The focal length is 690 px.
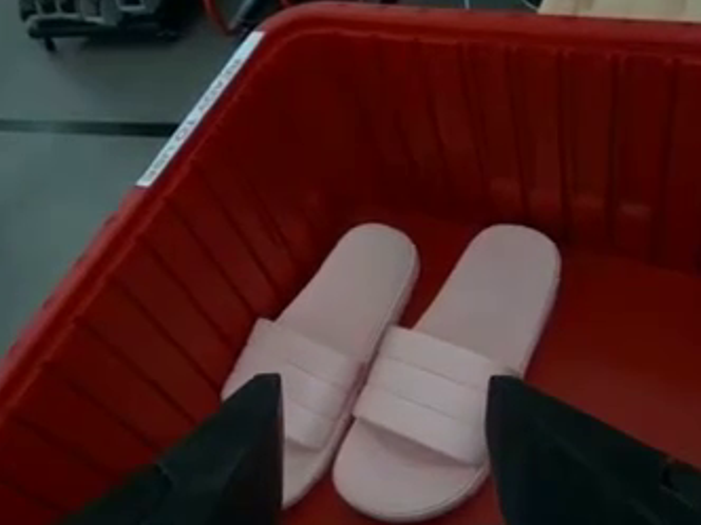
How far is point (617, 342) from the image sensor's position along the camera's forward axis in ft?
1.631

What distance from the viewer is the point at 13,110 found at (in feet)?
10.161

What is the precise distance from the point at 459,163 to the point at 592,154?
104mm

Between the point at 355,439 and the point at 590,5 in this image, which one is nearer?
the point at 355,439

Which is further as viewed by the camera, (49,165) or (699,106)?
(49,165)

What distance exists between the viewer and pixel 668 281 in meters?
0.513

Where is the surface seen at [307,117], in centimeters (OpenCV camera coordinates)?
(-3.4, -11.4, 54.1)

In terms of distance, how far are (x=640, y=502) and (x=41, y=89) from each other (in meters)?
3.465

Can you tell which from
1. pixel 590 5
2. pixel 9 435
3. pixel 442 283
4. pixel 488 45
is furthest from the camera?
pixel 590 5

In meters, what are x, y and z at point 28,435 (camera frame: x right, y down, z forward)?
(-0.179, 0.096, 0.369)

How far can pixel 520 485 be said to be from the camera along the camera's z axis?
0.299ft

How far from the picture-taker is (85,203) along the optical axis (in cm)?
244.4

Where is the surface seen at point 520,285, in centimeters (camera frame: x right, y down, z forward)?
(12.7, 1.8, 51.6)

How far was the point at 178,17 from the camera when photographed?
294.9 centimetres

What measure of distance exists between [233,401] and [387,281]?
458 millimetres

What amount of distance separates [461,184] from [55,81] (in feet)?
9.928

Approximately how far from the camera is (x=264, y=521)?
85 millimetres

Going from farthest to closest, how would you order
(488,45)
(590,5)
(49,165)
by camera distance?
(49,165)
(590,5)
(488,45)

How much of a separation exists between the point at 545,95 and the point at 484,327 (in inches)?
6.54

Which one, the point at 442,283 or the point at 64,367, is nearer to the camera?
the point at 64,367

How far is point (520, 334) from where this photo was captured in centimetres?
49.4

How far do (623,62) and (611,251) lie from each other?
174mm

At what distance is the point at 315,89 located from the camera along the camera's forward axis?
529 mm
